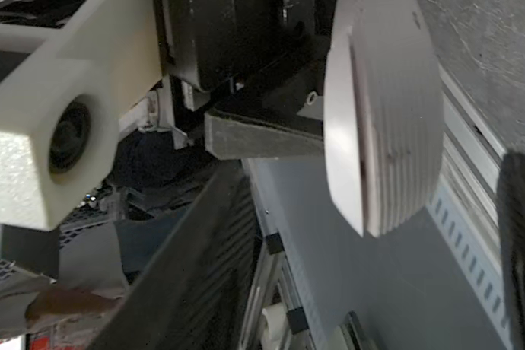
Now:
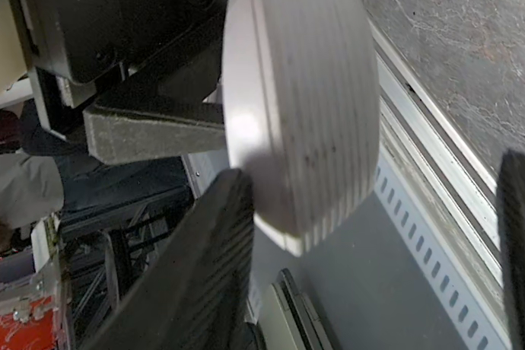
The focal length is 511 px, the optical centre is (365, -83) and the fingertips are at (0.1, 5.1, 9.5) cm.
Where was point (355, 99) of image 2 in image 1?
[426, 118]
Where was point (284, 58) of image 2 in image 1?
[375, 79]
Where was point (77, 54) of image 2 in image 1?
[204, 67]
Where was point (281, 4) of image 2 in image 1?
[372, 41]
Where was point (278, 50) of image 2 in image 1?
[369, 73]
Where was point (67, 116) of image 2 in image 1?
[189, 117]
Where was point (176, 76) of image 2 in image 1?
[274, 93]
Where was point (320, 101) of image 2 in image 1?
[400, 115]
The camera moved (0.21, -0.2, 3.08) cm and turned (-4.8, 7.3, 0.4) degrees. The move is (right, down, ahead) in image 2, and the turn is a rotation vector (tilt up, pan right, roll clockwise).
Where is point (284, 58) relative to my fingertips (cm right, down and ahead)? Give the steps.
In image 1: (375, 79)
Lens distortion: small
Without the rotation = (375, 79) rotated by (4.8, -7.3, -0.4) degrees = (311, 34)
Parallax in x = 311 - 284 = 27 px
Pixels from centre = 311 - 365 = -54 px
Depth = (focal length * move right - pixels from centre * move ahead) / parallax = (511 * 0.21 - (-54) * 3.08) / 27 = (107.31 - (-166.32)) / 27 = 273.63 / 27 = 10.1 cm
Right of the camera: about -1.6 cm
Down from the camera: about 2.6 cm
From the fingertips = (right, down, depth) - fingertips = (-1.6, 2.6, 10.1) - (0.1, 5.1, 9.5) = (-1.7, -2.5, 0.6) cm
If I closed now, would that point be between the fingertips? no
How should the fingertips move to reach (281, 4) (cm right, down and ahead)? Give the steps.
In image 1: (372, 41)
Lens distortion: small
Without the rotation = (372, 41) rotated by (4.8, -7.3, -0.4) degrees = (308, -3)
Parallax in x = 308 - 281 = 27 px
Pixels from centre = 308 - 365 = -57 px
Depth = (focal length * move right - pixels from centre * move ahead) / parallax = (511 * 0.21 - (-57) * 3.08) / 27 = (107.31 - (-175.56)) / 27 = 282.87 / 27 = 10.5 cm
Right of the camera = (x - centre x) * depth / focal length = (281 - 365) * 10.5 / 511 = -1.7 cm
Down from the camera = (y - centre y) * depth / focal length = (4 - (-83)) * 10.5 / 511 = 1.8 cm
From the fingertips = (right, down, depth) - fingertips = (-1.7, 1.8, 10.5) - (0.1, 5.1, 9.5) = (-1.8, -3.3, 1.0) cm
If I closed now, would that point be between the fingertips? no
